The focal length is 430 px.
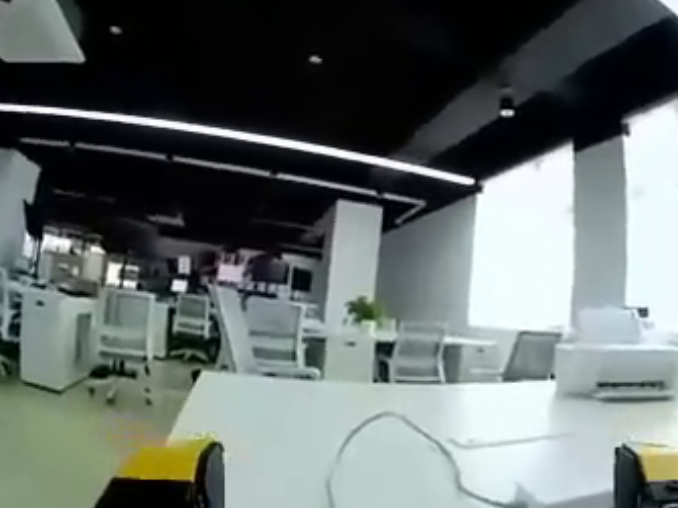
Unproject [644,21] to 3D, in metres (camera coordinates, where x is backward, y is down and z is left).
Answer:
(-1.789, -1.442, -1.776)

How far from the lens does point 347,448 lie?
58.9 cm

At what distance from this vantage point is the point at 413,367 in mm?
3386

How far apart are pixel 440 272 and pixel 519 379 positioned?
295.8 centimetres

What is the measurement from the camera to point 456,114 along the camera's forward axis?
3.599 m

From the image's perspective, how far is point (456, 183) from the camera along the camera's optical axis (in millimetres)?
5123

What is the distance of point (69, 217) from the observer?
5.136 m

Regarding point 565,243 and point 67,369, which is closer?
point 67,369

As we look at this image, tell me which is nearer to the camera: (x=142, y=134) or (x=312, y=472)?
(x=312, y=472)

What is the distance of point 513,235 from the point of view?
168.64 inches

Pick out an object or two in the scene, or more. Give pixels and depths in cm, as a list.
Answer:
- white power strip (585, 482): 35.1 cm

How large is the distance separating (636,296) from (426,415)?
8.886 ft

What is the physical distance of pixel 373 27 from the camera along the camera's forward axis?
2662mm

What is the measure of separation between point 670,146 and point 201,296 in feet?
17.716

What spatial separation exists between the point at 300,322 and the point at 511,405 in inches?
94.12

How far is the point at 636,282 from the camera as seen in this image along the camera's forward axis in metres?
2.639

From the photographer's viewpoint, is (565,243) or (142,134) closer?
(565,243)

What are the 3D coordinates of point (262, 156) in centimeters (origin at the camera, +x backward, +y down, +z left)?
(-520.3, -120.3, 98.7)
